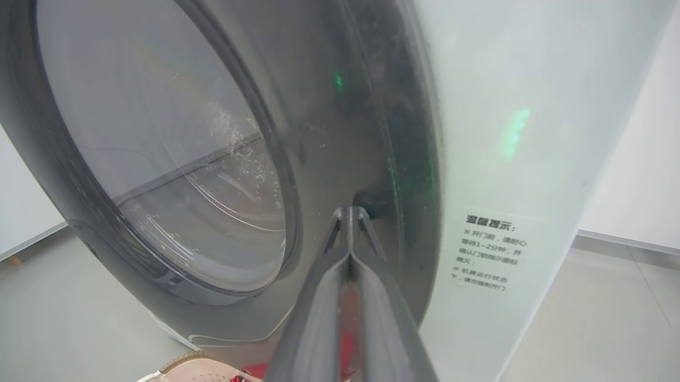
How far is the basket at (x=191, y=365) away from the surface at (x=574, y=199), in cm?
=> About 48.9 centimeters
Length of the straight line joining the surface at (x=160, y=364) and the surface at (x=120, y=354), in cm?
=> About 10.6 centimeters
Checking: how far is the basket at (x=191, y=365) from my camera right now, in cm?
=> About 38.2 centimeters
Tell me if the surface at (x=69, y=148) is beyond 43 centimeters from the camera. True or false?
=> False
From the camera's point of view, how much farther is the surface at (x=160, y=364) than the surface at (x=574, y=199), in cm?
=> About 40.4 centimeters
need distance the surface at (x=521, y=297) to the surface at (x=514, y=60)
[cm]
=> About 12.4 centimeters
